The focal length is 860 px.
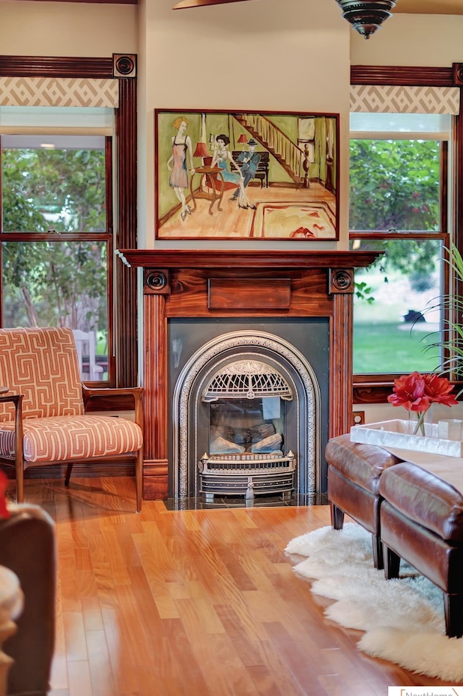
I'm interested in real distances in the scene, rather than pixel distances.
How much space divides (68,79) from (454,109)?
2.58 meters

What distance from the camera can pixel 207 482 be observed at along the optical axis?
200 inches

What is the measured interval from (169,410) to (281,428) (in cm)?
70

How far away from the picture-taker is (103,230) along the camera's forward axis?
223 inches

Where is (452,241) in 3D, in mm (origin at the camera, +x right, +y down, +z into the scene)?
(1530, -738, 5953)

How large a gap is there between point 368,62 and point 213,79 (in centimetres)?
127

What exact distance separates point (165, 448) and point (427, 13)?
3.36 metres

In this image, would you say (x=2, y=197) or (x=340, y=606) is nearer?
(x=340, y=606)

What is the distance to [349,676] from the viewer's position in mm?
2633

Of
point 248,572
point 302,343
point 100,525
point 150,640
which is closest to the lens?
point 150,640

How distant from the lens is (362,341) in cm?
597

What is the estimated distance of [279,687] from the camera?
257cm

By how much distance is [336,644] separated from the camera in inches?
113

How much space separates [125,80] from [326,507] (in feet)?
9.74

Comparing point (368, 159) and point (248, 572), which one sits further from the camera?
point (368, 159)

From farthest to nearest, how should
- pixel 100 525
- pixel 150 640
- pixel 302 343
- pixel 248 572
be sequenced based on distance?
pixel 302 343
pixel 100 525
pixel 248 572
pixel 150 640

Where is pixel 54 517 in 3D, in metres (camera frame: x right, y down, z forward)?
(-0.94, 0.90, 4.58)

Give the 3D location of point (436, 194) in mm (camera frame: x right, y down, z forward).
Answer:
(1424, -1064, 5984)

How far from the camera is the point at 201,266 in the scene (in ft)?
16.4

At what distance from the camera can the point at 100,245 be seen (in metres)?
5.66

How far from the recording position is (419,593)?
10.6 ft

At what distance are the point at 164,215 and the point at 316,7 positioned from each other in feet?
5.09

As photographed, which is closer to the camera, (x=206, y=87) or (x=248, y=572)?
(x=248, y=572)
